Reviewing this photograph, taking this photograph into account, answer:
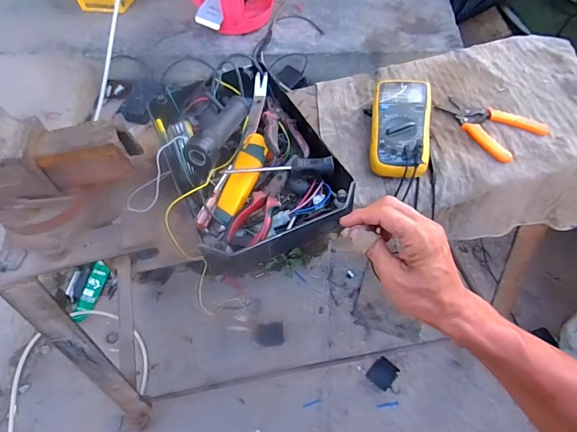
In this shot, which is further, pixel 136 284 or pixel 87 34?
pixel 87 34

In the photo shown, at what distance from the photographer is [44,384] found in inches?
44.67

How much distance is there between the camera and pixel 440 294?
36.3 cm

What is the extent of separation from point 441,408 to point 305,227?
2.851 ft

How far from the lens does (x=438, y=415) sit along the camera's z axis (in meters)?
1.04

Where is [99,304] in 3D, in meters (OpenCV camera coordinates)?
(-0.639, 0.301, 1.258)

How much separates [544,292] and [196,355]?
108.2 centimetres

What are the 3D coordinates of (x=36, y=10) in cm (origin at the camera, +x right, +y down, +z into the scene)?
(-105.0, -85.6, 153.9)

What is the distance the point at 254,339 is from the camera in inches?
45.60

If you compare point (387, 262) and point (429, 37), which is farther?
point (429, 37)

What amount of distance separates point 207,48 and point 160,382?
3.644ft

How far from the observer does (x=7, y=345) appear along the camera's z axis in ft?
3.64

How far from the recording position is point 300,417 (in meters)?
1.05

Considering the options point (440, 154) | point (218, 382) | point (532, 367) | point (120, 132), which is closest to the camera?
point (532, 367)

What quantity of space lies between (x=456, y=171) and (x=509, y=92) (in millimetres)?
203

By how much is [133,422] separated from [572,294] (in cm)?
131.7

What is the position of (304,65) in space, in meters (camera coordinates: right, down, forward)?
(0.052, -0.517, 1.323)

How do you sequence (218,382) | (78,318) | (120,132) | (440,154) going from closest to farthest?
(120,132) → (440,154) → (218,382) → (78,318)

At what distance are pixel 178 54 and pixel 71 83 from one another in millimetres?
394

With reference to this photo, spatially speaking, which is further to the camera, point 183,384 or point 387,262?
point 183,384

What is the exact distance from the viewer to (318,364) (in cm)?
111.7

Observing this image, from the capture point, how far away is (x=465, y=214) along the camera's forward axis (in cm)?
62.5

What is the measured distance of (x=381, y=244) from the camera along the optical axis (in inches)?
15.33
